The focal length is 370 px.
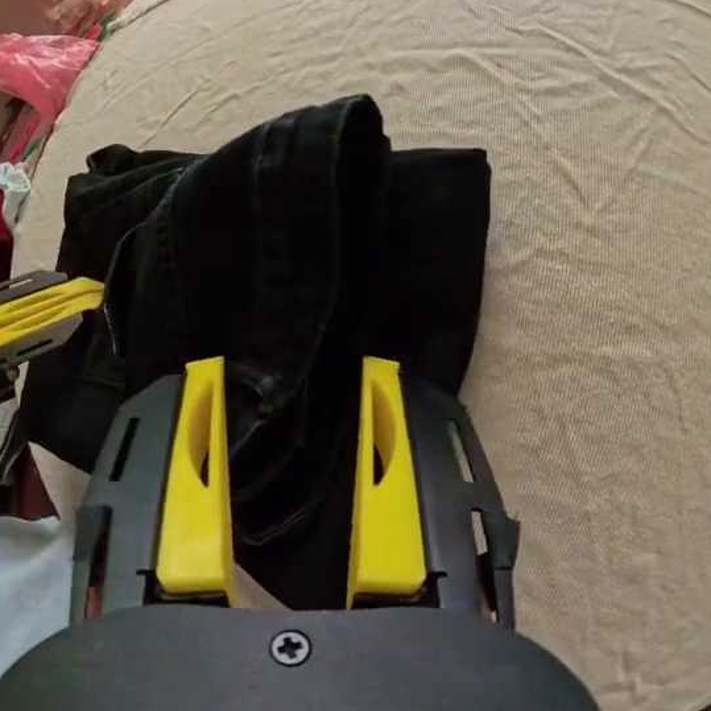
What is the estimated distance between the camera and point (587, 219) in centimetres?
19.1

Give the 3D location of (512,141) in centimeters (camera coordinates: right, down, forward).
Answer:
(10.8, -13.8, 21.2)

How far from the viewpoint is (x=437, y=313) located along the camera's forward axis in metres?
0.18

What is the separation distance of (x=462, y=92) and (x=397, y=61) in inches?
2.70

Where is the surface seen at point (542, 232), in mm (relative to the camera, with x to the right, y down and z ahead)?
(112, -71, 200)

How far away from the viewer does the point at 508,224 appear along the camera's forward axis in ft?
0.68

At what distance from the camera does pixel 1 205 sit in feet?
1.60

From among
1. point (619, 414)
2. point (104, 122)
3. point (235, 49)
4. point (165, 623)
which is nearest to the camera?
point (165, 623)

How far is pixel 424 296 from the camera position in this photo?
0.594ft

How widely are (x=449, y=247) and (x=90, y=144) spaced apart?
59.8 centimetres

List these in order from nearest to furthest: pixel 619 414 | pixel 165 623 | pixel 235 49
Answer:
pixel 165 623 < pixel 619 414 < pixel 235 49

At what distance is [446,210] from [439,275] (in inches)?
1.34

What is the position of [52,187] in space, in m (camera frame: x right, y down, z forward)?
(-0.524, -0.310, 0.472)

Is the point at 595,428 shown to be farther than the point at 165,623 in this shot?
Yes

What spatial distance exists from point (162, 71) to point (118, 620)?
608 mm

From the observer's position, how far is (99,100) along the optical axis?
18.10 inches

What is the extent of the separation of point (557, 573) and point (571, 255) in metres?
0.17

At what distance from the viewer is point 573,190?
19.6 centimetres

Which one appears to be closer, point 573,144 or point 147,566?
point 147,566

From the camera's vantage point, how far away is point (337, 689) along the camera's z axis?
0.04 m

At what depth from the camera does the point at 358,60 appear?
0.869 feet

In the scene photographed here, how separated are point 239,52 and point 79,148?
35.5cm

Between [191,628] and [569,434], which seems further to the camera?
[569,434]
